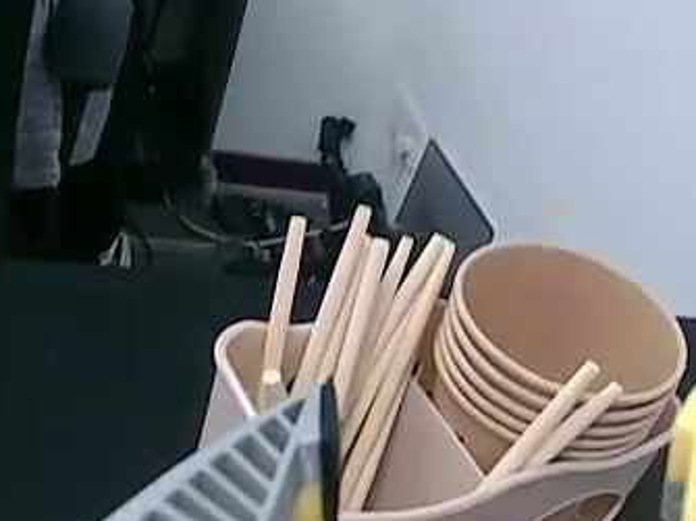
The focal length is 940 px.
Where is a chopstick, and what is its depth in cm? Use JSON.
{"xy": [582, 378], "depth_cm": 26.1}
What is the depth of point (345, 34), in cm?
153.1
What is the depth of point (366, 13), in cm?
148.4
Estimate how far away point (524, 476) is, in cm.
26.4
